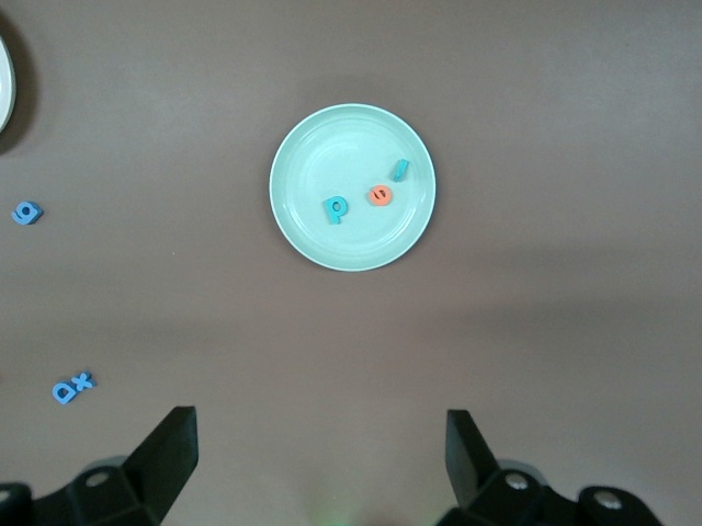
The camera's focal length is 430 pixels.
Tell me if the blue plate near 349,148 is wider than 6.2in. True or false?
true

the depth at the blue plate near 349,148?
Estimated at 51.6cm.

